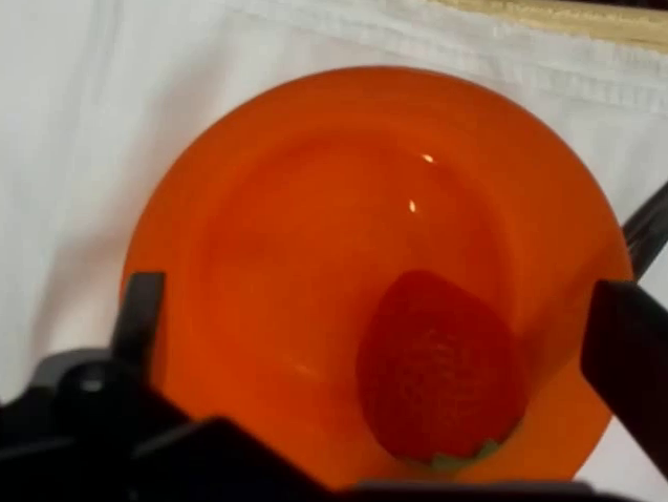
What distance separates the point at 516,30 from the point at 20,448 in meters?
0.17

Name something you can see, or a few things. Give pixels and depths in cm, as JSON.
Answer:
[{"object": "orange bowl", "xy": [302, 212], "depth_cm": 20.1}, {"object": "knife handle", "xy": [665, 207], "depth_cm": 23.1}, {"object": "red strawberry", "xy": [438, 363], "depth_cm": 19.1}]

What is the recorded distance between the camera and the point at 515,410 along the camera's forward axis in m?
0.18

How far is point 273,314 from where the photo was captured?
0.673ft

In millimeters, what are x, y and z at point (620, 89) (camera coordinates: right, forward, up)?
(80, 226, 45)

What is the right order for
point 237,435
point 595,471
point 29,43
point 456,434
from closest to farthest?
point 237,435
point 456,434
point 29,43
point 595,471

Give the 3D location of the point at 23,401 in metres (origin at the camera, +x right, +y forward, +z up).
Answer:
(-0.047, 0.112, -0.023)

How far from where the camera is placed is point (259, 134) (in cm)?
18.9

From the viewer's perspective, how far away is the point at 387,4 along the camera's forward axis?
216mm

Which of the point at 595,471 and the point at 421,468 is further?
the point at 595,471

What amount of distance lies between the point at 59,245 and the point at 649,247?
0.555 ft

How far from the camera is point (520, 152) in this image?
0.620ft

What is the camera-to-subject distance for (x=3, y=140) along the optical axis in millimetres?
211

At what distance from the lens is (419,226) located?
0.20 metres

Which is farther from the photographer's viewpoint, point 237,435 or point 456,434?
point 456,434

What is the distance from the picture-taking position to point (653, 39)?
0.23 meters

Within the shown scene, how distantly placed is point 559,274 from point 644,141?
63mm
